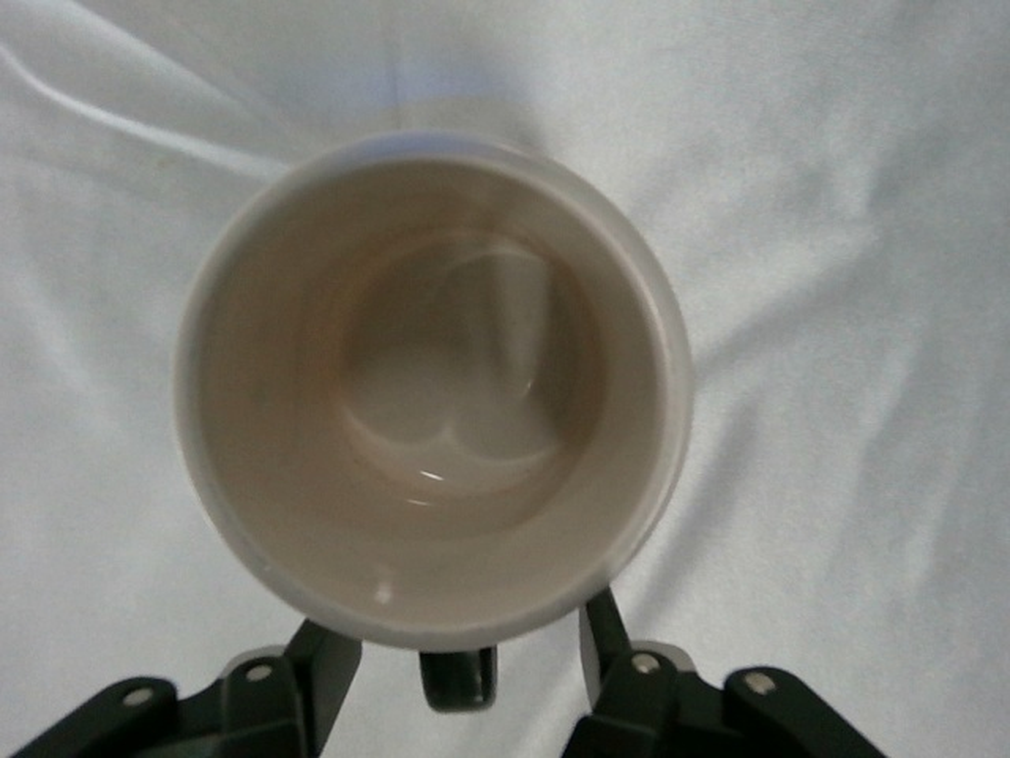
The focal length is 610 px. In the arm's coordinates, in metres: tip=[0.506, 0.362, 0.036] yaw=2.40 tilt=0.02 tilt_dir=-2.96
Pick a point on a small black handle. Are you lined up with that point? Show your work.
Small black handle: pixel (460, 676)
Where the gripper would land: (468, 603)
Offset right in the image ≈ 0.000 m
Offset up in the image ≈ 0.006 m, after correcting for the viewing angle (in raw pixels, the point is below the landing spot)
Image right, in the arm's axes = (cos(yaw), sin(yaw)) = (cos(2.40), sin(2.40)) = (-0.737, 0.675)
Image up, in the arm's axes = (-sin(yaw), cos(yaw)) = (-0.675, -0.737)
Move = offset right × image right + offset up × image up = 0.000 × (-0.737, 0.675) + 0.006 × (-0.675, -0.737) = (-0.004, -0.004) m
New position = tip + move = (0.506, 0.362) + (-0.004, -0.004) = (0.502, 0.358) m
Distance to move = √((-0.004)² + (-0.004)²) = 0.006 m
Lined up (within 0.02 m)? 0.006 < 0.02, so yes
